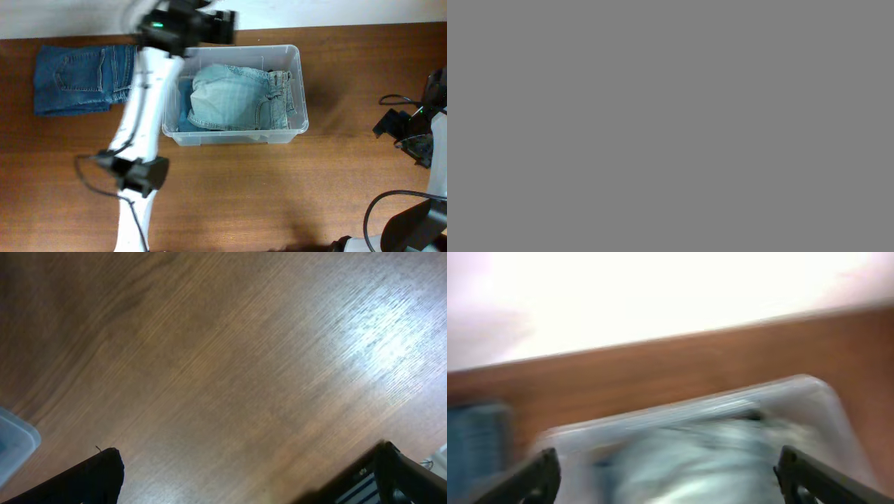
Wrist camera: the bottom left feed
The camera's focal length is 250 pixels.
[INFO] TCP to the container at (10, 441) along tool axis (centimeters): 14
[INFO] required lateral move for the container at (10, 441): left
